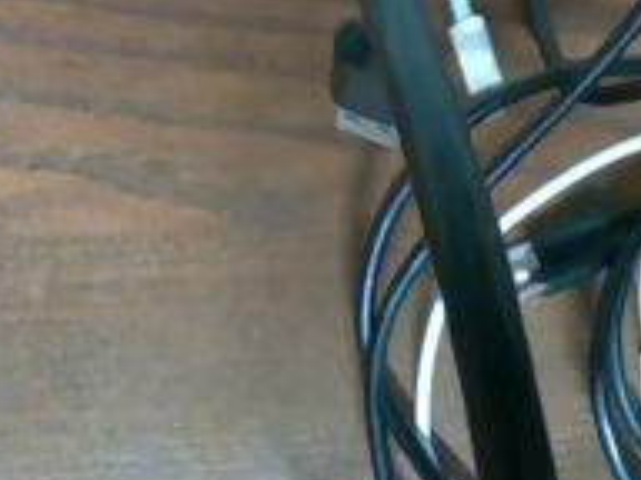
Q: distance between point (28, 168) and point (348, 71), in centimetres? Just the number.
7.6
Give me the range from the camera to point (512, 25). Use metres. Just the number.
0.275
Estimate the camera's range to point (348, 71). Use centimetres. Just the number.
27.1
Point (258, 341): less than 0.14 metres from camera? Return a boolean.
False
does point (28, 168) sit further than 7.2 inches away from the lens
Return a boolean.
True
